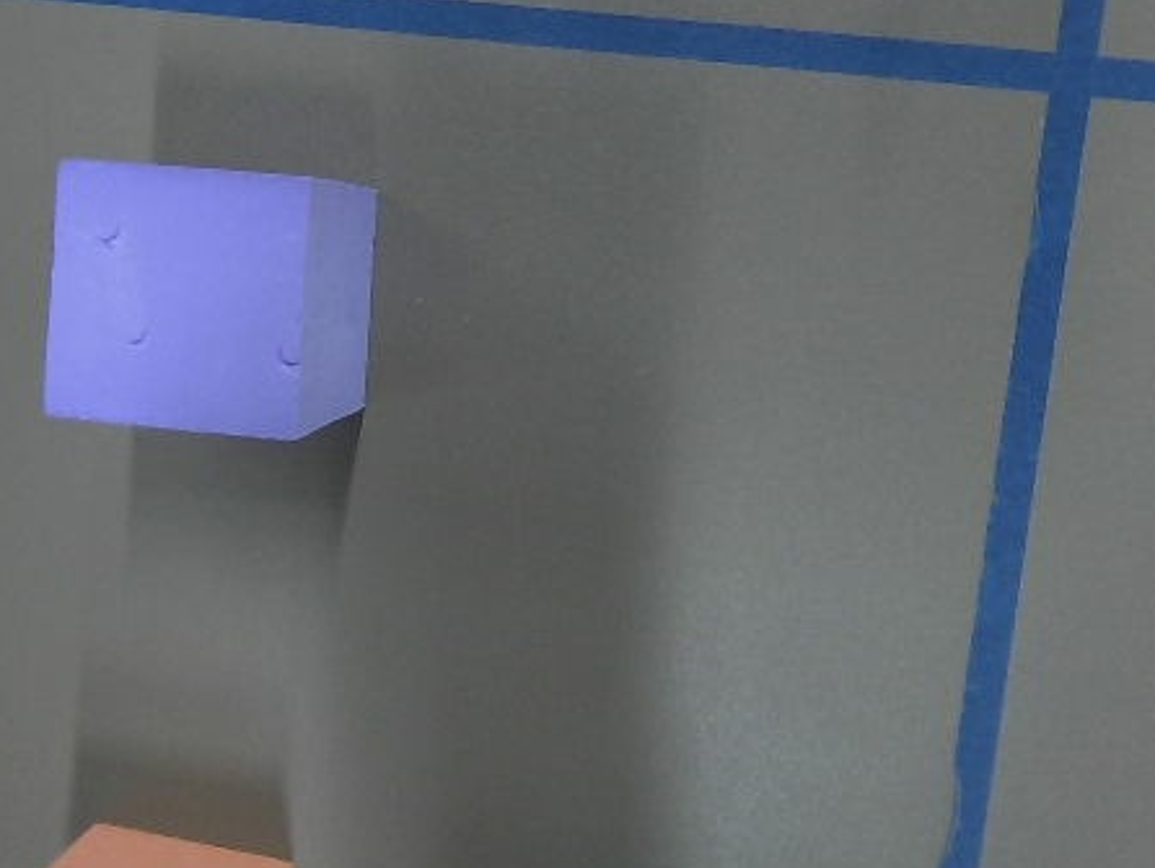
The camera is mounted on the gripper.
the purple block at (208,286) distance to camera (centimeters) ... 27.2
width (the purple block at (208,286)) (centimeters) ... 7.9
